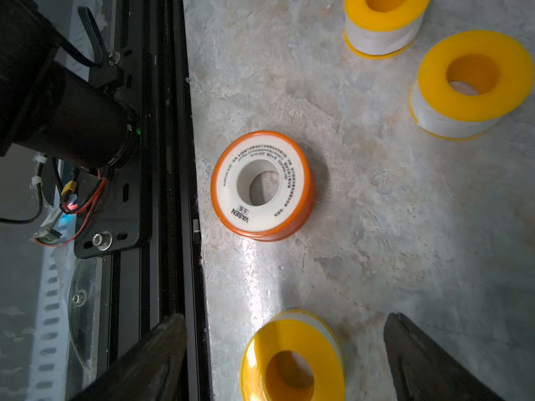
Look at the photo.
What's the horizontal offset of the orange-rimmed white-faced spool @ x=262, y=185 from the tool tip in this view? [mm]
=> Probably 16mm to the left.
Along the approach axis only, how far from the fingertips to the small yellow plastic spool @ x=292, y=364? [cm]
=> That'd be 1.8cm.
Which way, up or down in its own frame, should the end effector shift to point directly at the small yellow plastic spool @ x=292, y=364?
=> Shift down.
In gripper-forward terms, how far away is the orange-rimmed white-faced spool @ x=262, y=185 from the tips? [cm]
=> 10.2cm in the pointing direction.
